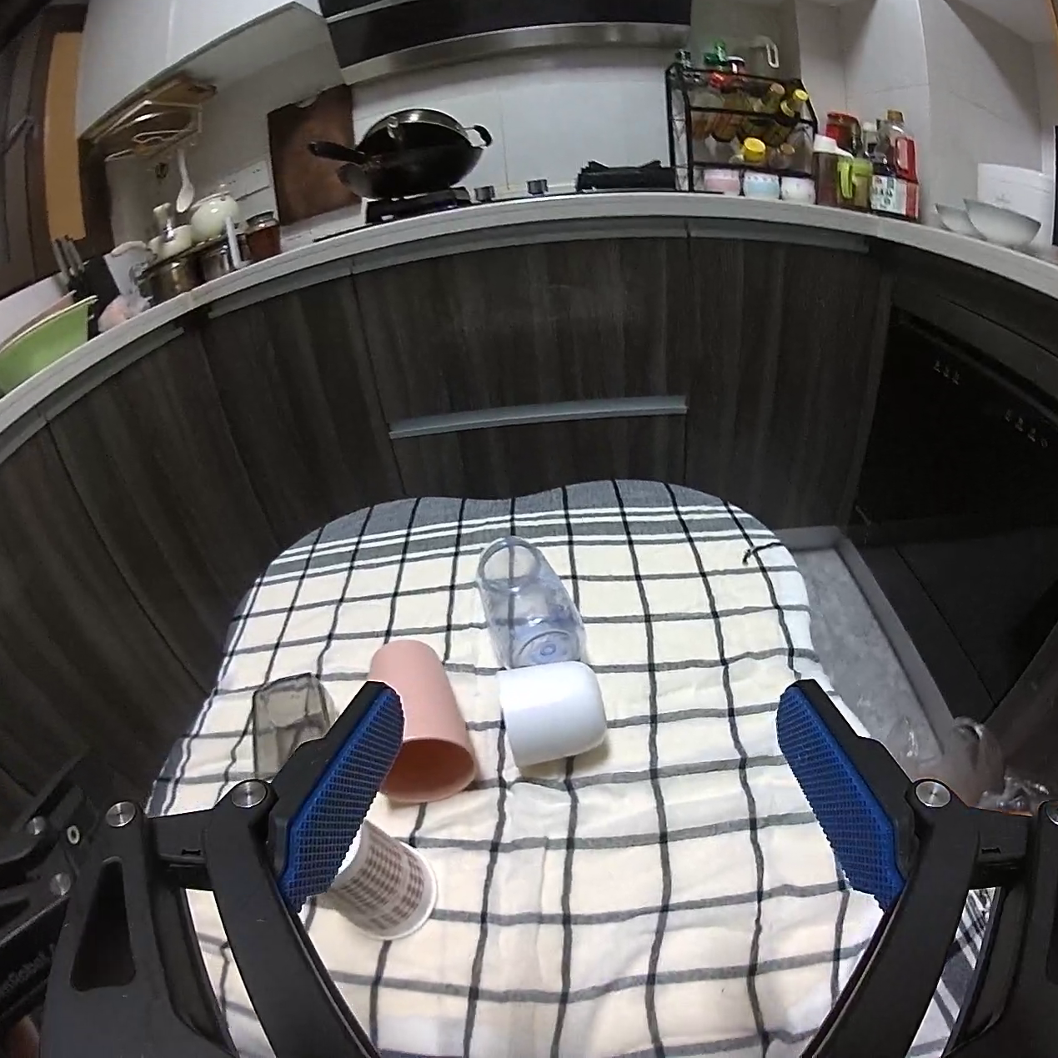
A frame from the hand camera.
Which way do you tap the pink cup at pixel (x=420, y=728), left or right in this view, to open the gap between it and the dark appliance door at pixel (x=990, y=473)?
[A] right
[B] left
[B] left
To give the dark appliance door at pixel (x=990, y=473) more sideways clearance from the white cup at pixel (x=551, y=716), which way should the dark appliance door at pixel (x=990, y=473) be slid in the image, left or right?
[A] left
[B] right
[B] right
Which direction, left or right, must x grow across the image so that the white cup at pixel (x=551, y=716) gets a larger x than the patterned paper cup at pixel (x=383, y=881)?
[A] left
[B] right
[B] right
